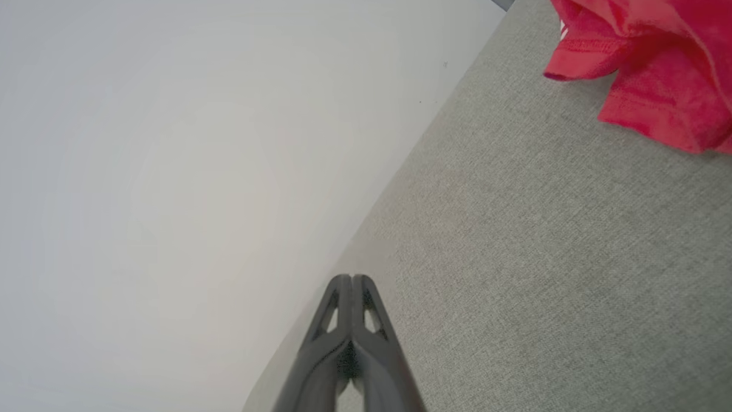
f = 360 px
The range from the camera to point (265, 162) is 61.6 cm.
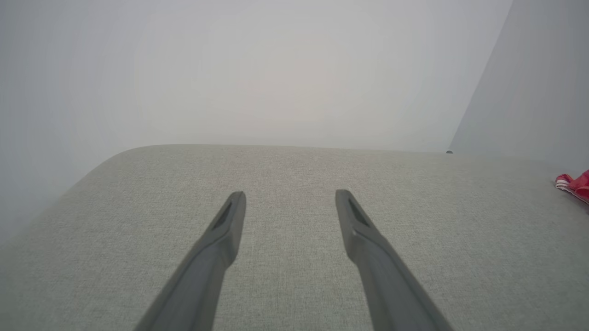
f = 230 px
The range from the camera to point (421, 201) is 32.8 cm.
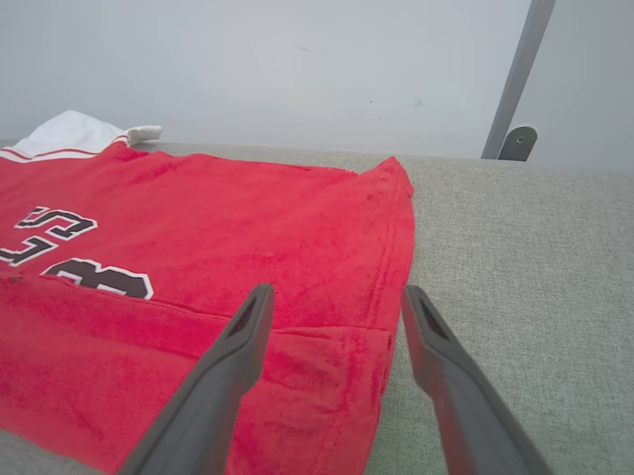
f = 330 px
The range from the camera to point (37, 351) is 17.2 cm.
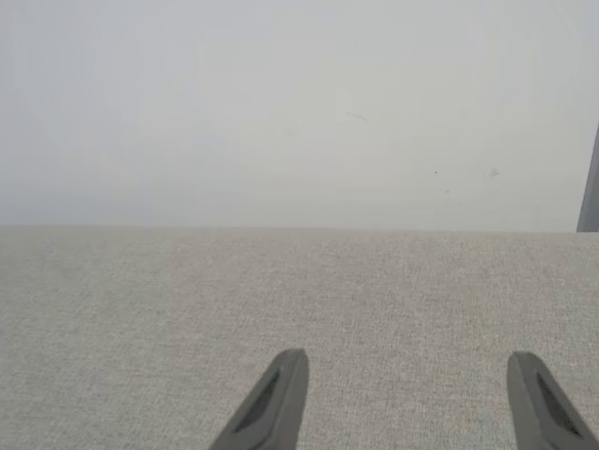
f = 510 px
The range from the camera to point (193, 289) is 36.4 cm.
